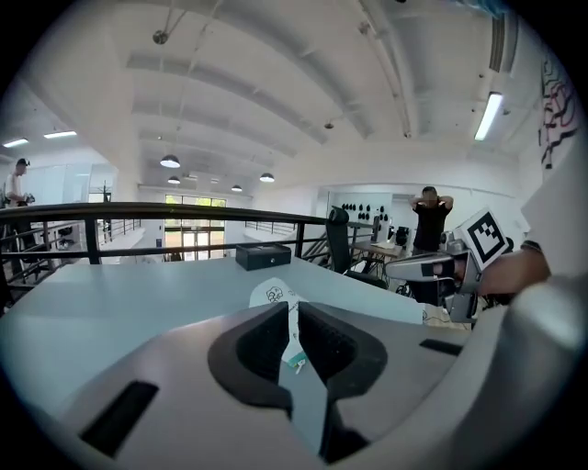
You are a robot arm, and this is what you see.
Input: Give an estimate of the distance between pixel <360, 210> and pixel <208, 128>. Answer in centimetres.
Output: ~593.5 centimetres
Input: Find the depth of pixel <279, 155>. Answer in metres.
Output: ~5.056 metres
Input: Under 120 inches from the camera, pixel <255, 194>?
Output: nope
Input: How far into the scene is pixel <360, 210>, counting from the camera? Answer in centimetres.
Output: ~518.5 centimetres
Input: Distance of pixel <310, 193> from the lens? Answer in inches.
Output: ~192.6 inches
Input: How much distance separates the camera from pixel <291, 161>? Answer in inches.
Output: ~203.8 inches
